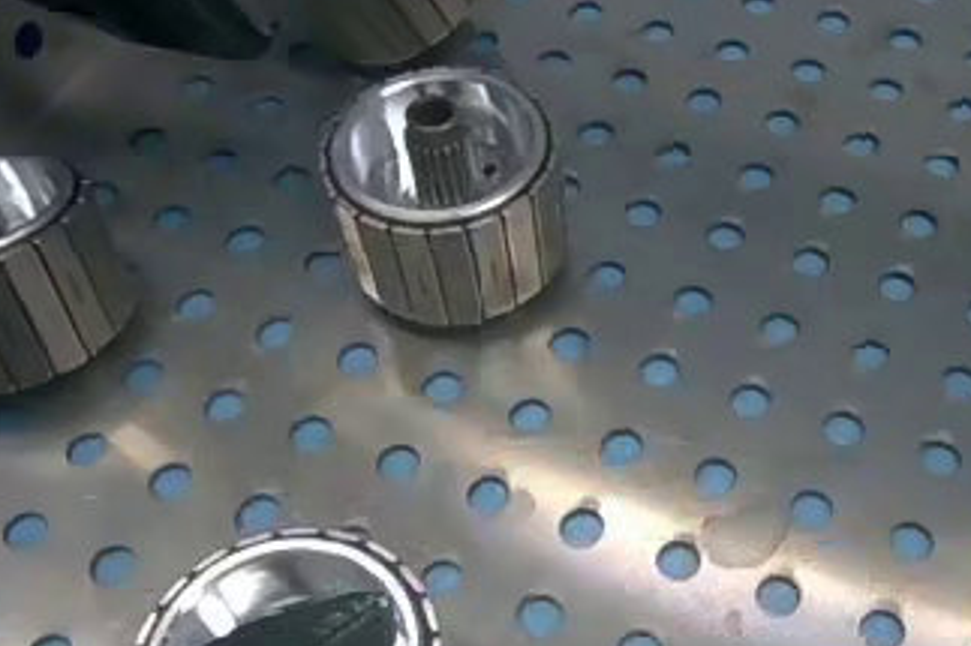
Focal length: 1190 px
If this photo were mirrored left-to-right, would the shiny metal roller at (443, 160) appear on the left or right of the ribbed metal roller at (263, 575)?
Answer:
left
To get rid of the ribbed metal roller at (263, 575) with a single half-width crop, which side should I cut away, right or left?
Answer:
left
If you spun the picture half a turn, which of the shiny metal roller at (443, 160) or the ribbed metal roller at (263, 575) would sit lower in the frame?
Answer:
the shiny metal roller
